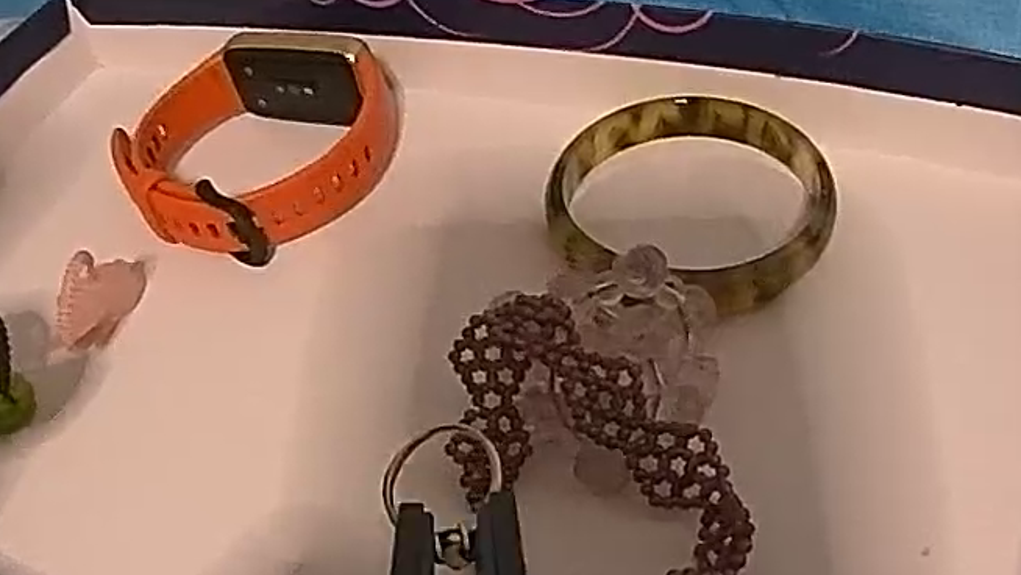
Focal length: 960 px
> Suppose the green bead at <2, 410> is dragged straight away from the orange watch. Which way does it move in the camera's view, left or right?
A) left
B) right
A
> Which side of the orange watch, left or right in the camera view, faces away from the green bead at <2, 410>?
A) left
B) right
B
